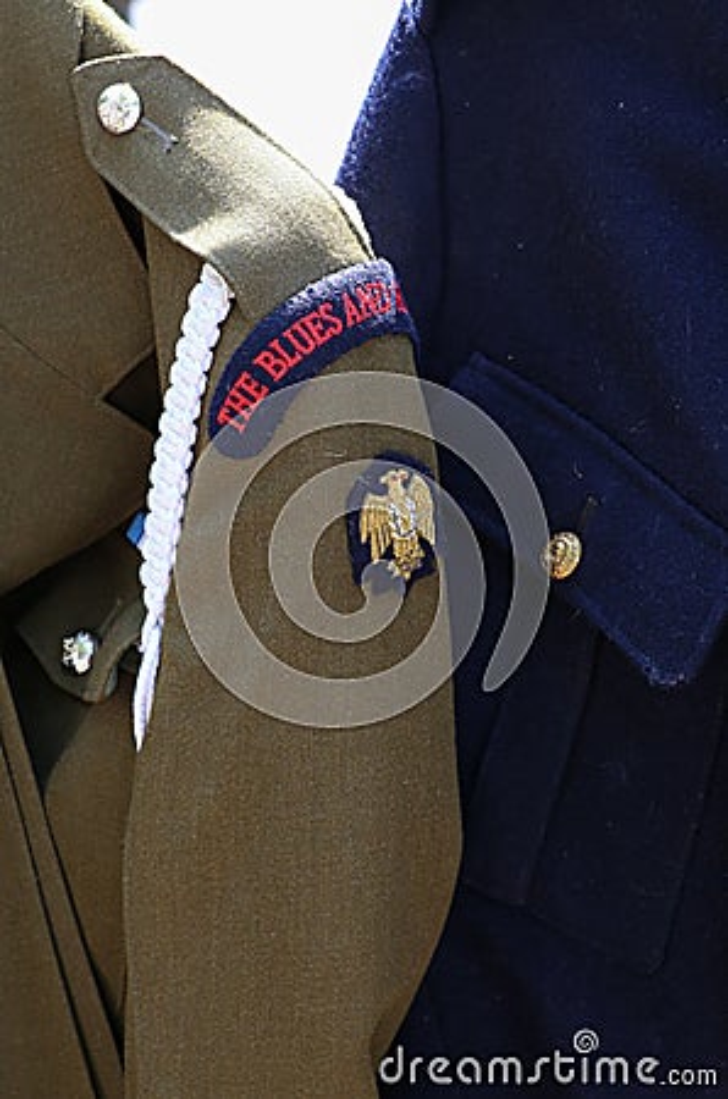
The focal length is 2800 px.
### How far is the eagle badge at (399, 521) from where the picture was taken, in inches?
~47 in

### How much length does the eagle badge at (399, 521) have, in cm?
~5 cm

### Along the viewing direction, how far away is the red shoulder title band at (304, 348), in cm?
~118 cm

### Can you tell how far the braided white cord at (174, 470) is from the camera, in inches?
~48 in

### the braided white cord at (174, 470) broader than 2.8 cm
no

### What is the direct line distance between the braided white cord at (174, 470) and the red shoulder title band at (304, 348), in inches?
~3 in

